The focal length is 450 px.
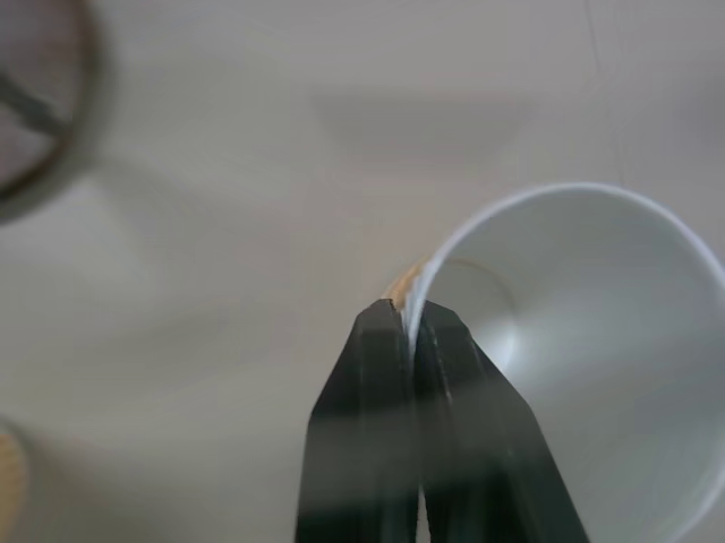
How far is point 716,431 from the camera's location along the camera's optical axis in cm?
8.7

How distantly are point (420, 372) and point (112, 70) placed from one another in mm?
149

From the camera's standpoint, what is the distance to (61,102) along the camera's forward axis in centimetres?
14.5

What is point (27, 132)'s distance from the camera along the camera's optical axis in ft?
0.47

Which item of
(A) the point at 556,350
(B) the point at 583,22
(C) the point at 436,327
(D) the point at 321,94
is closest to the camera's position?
(C) the point at 436,327

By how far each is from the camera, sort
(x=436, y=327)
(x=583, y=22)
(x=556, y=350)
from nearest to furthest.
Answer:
1. (x=436, y=327)
2. (x=556, y=350)
3. (x=583, y=22)

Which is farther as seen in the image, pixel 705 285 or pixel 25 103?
pixel 25 103

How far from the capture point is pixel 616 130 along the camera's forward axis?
216mm

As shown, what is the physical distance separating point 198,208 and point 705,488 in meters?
0.16

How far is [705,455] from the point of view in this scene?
0.09 metres

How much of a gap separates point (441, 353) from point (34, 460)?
0.485 ft

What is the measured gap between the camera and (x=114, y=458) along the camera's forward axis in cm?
15.1

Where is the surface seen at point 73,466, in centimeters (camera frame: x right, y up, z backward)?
(-9.5, -6.5, -14.7)

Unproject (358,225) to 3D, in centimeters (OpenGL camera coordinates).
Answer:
(0.1, 1.8, -17.6)

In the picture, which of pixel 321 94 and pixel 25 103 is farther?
pixel 321 94

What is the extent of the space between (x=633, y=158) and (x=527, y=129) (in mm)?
64

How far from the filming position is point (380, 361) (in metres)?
0.07

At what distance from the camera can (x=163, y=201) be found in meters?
0.16

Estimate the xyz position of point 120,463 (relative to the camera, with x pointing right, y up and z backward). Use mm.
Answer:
(-81, -66, -151)

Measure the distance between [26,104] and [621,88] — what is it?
25.1 cm

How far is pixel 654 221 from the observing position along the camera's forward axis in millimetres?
84

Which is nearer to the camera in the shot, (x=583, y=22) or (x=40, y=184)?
(x=40, y=184)

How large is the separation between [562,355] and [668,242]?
55 millimetres
